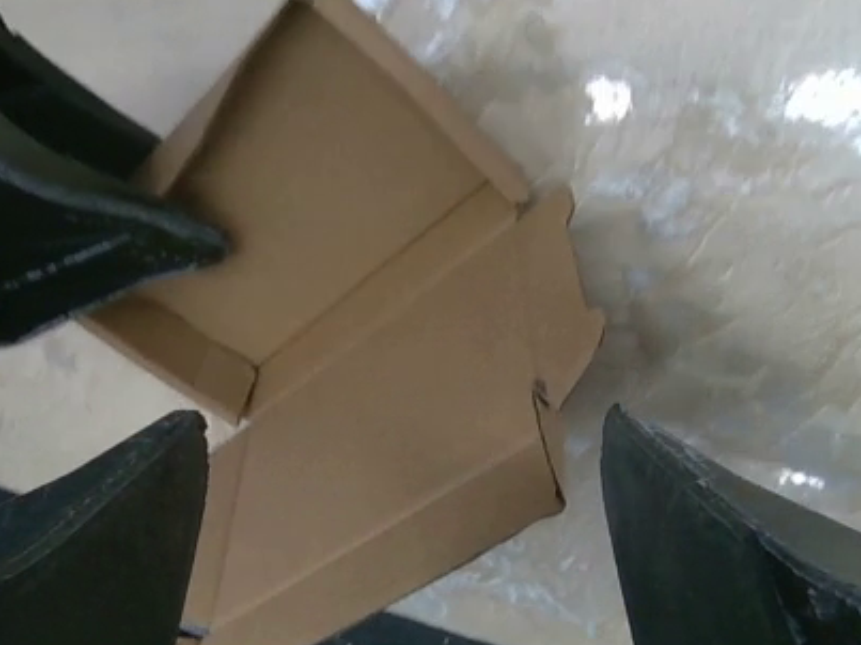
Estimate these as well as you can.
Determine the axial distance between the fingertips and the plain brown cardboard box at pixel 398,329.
8.0 cm.

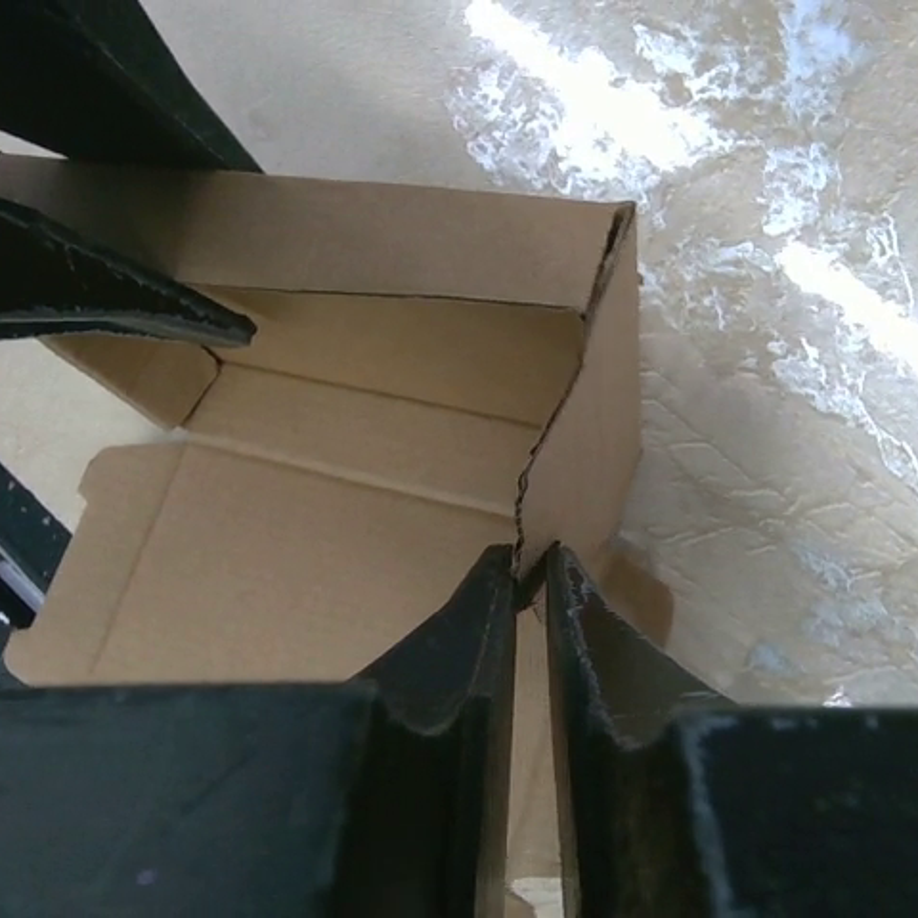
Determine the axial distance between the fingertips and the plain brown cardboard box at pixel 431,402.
6.0 cm.

